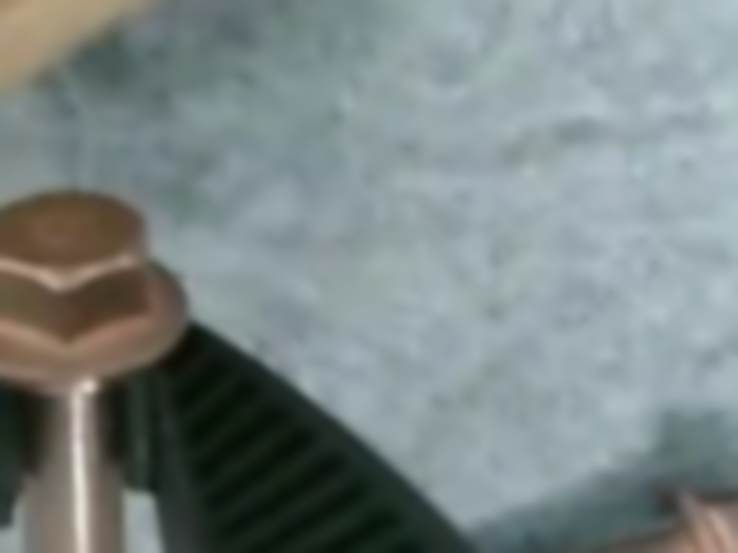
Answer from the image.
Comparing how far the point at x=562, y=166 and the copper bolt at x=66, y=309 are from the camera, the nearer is the copper bolt at x=66, y=309.
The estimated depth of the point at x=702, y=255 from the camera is 0.165 m.
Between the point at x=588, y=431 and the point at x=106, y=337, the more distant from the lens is the point at x=588, y=431.
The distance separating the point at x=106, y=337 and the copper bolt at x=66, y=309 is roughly 0.004 m.
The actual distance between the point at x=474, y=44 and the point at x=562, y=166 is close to 0.019 m.
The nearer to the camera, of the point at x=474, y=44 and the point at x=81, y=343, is the point at x=81, y=343.
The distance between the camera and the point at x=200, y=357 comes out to 0.120 m.
